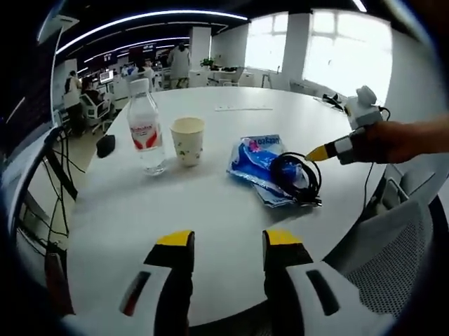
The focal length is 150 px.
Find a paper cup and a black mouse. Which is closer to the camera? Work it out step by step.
Paper cup: pixel (191, 143), depth ≈ 25.1 cm
Black mouse: pixel (106, 143), depth ≈ 29.6 cm
Comparison: 25.1 < 29.6
Closer: paper cup
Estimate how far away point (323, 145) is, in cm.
22.6
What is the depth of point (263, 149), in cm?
34.3
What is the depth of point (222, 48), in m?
4.914
